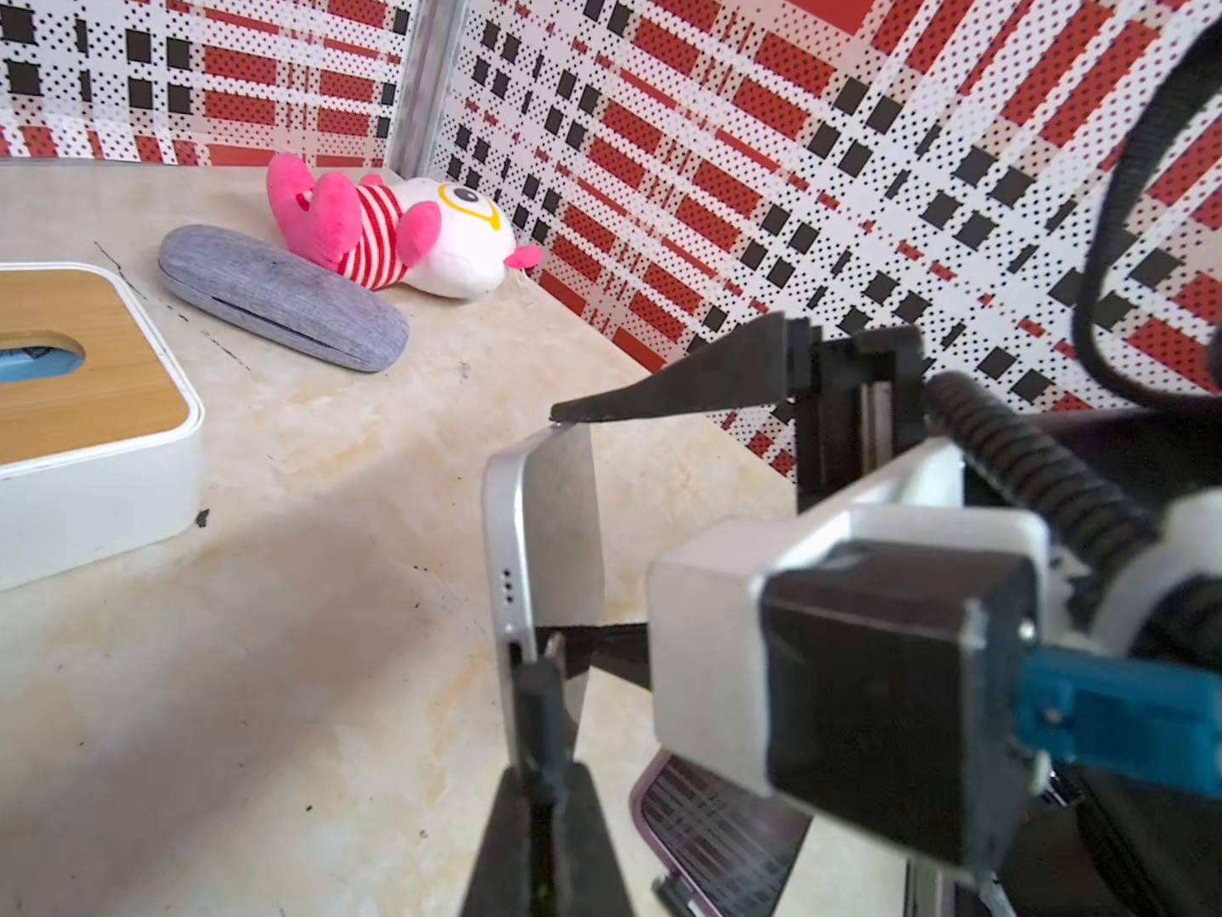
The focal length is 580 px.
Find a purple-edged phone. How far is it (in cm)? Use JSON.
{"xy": [729, 836], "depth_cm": 27.6}
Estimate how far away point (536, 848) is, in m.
0.076
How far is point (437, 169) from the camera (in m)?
0.728
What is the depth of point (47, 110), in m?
0.450
